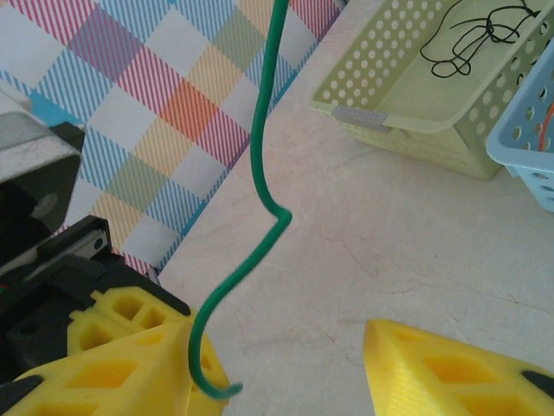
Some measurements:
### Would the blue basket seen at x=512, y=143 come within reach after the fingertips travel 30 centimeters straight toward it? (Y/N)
Y

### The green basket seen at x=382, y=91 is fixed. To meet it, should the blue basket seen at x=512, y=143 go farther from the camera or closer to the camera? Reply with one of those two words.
Farther

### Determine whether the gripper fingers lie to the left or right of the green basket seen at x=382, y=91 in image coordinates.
Left

